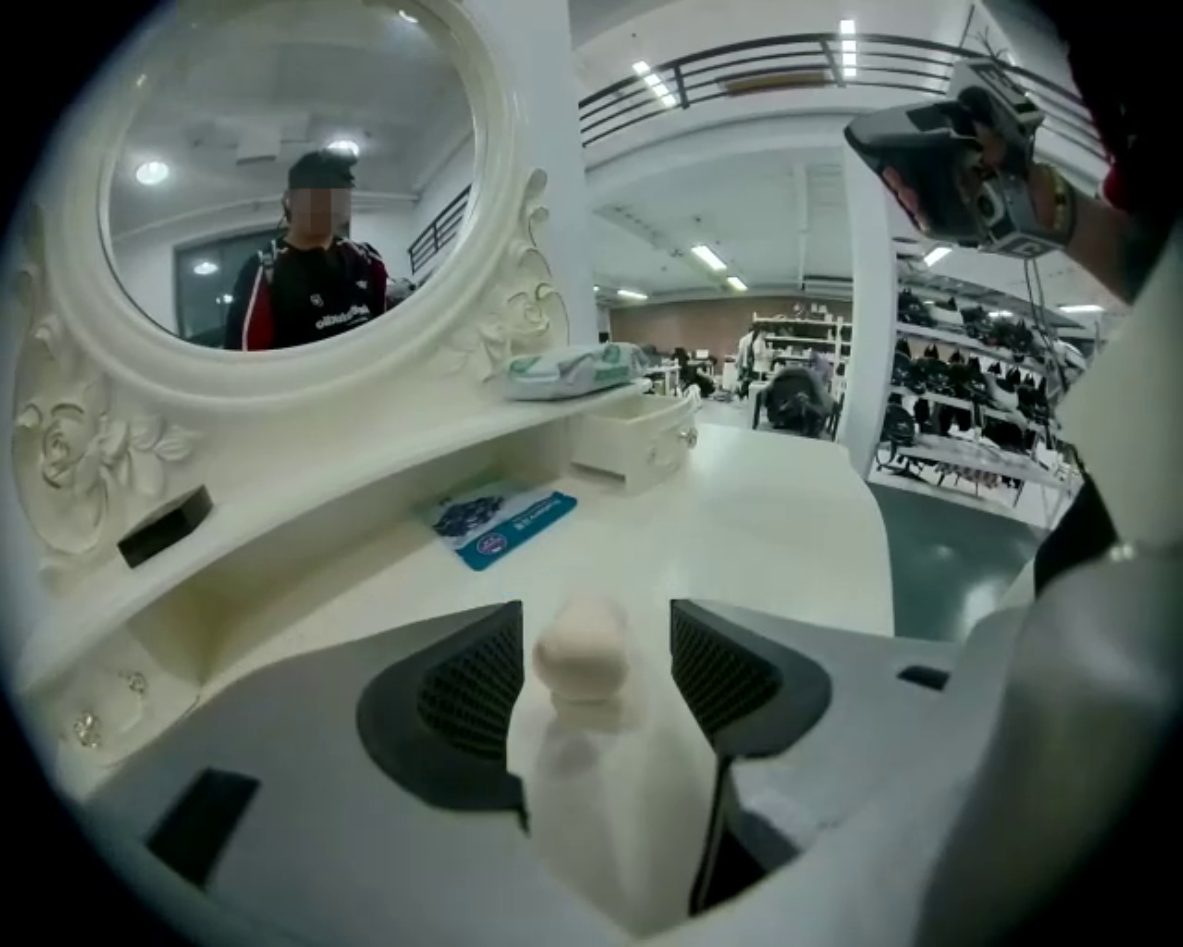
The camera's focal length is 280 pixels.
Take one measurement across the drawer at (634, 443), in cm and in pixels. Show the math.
Physical span ≈ 13.1 cm
Opposite edges: (574, 440), (692, 446)
Span in pixels = √((692 - 574)² + (446 - 440)²) = 118 px
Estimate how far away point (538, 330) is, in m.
0.34
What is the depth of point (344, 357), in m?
0.18
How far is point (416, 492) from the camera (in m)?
0.27
